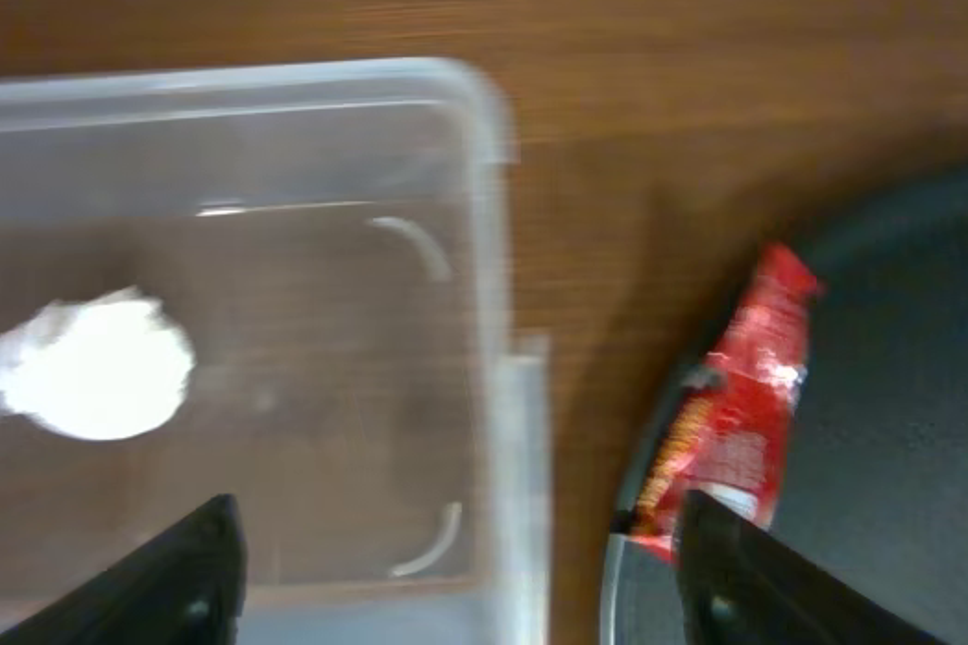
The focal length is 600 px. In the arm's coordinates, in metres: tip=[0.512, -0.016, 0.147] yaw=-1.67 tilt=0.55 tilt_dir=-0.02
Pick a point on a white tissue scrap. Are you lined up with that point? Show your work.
White tissue scrap: pixel (85, 370)
Where the gripper would land: (477, 429)
Error right in the image ≈ -0.143 m
Error up in the image ≈ 0.022 m
Image right, in the arm's axes = (cos(yaw), sin(yaw)) = (cos(-1.67), sin(-1.67)) = (-0.099, -0.995)
Image up, in the arm's axes = (-sin(yaw), cos(yaw)) = (0.995, -0.099)
Move = error right * image right + error up * image up = -0.143 * (-0.099, -0.995) + 0.022 * (0.995, -0.099) = (0.036, 0.140) m
New position = tip + move = (0.512, -0.016) + (0.036, 0.140) = (0.548, 0.124) m
Length of the move = sqrt(0.036^2 + 0.140^2) = 0.145 m
Lined up (within 0.02 m)? 0.145 >= 0.02, so no
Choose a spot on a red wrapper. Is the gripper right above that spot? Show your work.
Red wrapper: pixel (723, 450)
Where the gripper would land: (477, 429)
Error right in the image ≈ 0.091 m
Error up in the image ≈ -0.004 m
Image right, in the arm's axes = (cos(yaw), sin(yaw)) = (cos(-1.67), sin(-1.67)) = (-0.099, -0.995)
Image up, in the arm's axes = (-sin(yaw), cos(yaw)) = (0.995, -0.099)
Move = error right * image right + error up * image up = 0.091 * (-0.099, -0.995) + (-0.004) * (0.995, -0.099) = (-0.013, -0.090) m
New position = tip + move = (0.512, -0.016) + (-0.013, -0.090) = (0.499, -0.106) m
Length of the move = sqrt((-0.013)^2 + (-0.090)^2) = 0.091 m
Lined up (within 0.02 m)? 0.091 >= 0.02, so no
